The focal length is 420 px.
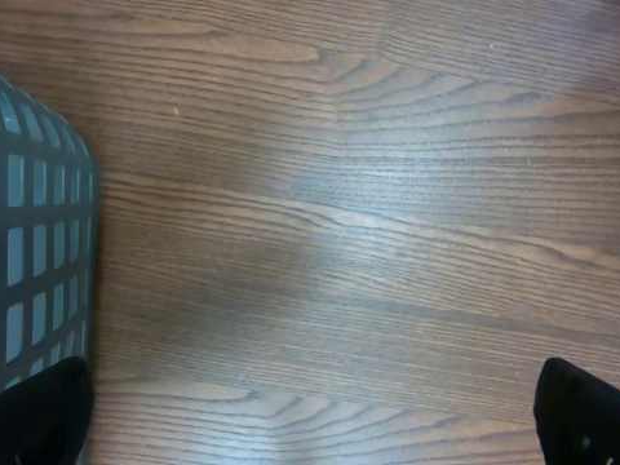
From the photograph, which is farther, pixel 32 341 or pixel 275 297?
pixel 275 297

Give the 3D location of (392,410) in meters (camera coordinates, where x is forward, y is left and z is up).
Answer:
(0.357, -0.070, -0.152)

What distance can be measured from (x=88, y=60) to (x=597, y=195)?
0.43m

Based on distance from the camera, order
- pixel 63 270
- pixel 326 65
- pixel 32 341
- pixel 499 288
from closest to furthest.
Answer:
pixel 32 341
pixel 63 270
pixel 326 65
pixel 499 288

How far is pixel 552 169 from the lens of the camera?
351 mm

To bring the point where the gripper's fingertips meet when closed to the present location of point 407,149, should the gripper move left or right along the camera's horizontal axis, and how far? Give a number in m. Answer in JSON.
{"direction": "right", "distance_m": 0.081}

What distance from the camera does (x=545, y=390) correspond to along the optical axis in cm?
8.6

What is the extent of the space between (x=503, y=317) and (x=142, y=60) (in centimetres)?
36.2

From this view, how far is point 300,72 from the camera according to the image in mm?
333

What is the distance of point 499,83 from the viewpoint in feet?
1.12

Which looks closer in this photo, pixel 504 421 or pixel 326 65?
pixel 326 65

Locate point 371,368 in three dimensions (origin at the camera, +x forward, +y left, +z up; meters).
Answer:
(0.354, -0.052, -0.115)

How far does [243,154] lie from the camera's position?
1.097 feet

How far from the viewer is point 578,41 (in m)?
0.34

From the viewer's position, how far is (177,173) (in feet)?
1.09

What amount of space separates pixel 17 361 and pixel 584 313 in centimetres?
41.4

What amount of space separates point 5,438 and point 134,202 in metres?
0.28

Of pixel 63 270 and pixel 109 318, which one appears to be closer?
pixel 63 270

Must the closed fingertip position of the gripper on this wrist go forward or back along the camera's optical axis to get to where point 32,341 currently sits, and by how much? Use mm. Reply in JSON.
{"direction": "forward", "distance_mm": 123}

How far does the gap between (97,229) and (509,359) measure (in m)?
0.36

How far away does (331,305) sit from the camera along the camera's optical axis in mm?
347

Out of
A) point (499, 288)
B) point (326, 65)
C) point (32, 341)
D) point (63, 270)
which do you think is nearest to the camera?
point (32, 341)

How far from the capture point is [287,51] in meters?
0.33

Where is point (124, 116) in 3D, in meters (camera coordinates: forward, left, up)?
(0.327, 0.145, 0.091)

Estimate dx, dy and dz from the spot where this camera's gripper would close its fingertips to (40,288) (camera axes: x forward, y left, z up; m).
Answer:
(0.129, 0.144, 0.004)

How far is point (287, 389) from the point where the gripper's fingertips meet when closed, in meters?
0.27

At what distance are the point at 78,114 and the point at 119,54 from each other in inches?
2.22
